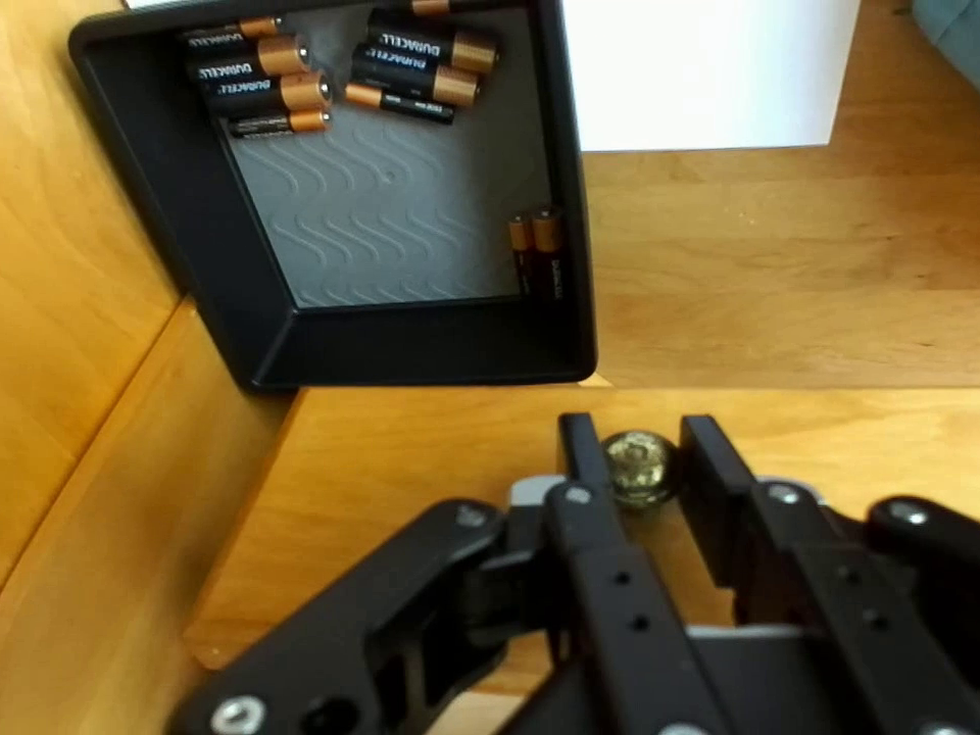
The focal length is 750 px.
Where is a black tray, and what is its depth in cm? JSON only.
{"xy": [328, 233], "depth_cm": 34.8}
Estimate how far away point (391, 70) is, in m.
0.279
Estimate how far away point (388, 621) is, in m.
0.096
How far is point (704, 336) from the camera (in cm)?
39.3
